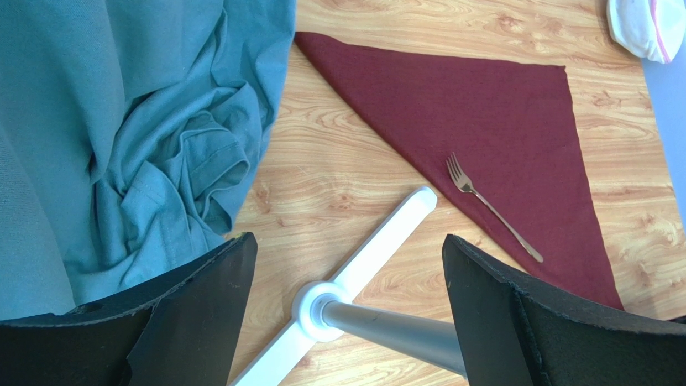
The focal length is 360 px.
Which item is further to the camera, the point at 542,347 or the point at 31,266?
the point at 31,266

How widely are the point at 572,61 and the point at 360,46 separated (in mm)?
424

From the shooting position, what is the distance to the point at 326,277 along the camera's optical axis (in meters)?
0.388

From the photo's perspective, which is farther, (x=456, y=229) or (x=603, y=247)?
(x=603, y=247)

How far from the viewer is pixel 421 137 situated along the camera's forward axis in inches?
18.39

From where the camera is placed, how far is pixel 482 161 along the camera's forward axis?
501mm

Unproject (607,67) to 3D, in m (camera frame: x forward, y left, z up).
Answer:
(0.666, -0.502, 0.239)

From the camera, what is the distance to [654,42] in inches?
25.19

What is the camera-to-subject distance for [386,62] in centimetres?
46.8

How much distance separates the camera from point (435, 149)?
1.551ft

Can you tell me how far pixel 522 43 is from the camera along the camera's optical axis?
58.3 centimetres

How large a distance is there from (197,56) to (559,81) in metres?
0.571

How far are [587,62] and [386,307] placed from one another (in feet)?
1.941

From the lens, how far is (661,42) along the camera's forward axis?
645mm

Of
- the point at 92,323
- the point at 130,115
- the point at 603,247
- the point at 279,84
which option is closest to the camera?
the point at 92,323

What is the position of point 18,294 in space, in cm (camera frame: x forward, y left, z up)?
(17.2, 15.4, -4.8)

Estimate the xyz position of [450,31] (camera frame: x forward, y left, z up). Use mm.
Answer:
(527, -159, 239)

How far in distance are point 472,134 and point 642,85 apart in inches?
18.81

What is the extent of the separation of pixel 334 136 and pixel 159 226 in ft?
0.685

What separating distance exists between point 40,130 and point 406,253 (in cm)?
35.1

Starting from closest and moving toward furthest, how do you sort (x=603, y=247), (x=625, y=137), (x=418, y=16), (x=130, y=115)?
(x=130, y=115) < (x=418, y=16) < (x=603, y=247) < (x=625, y=137)

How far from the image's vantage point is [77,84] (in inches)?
7.36

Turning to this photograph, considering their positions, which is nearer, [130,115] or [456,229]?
[130,115]
